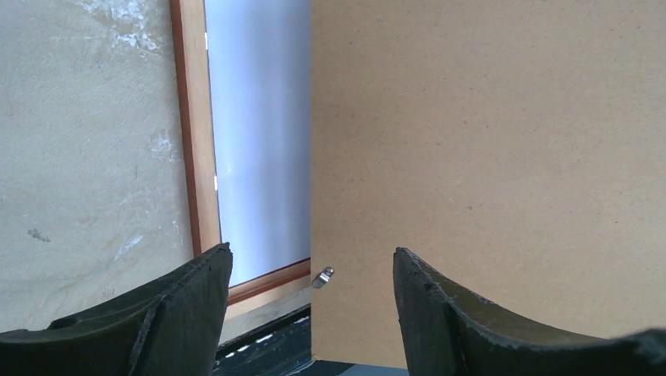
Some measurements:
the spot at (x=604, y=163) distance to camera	221mm
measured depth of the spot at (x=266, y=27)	269mm
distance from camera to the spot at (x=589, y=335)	257mm
